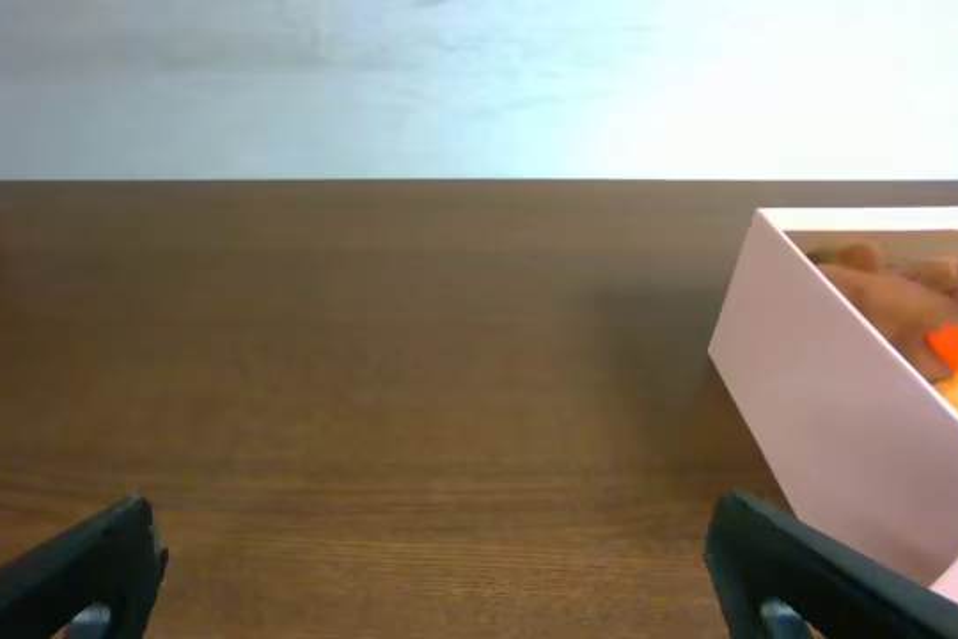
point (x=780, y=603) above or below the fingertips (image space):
Below.
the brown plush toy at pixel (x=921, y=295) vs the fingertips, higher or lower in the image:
Higher.
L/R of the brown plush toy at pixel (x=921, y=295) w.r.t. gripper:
Right.
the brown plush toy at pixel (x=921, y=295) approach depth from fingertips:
7 inches.
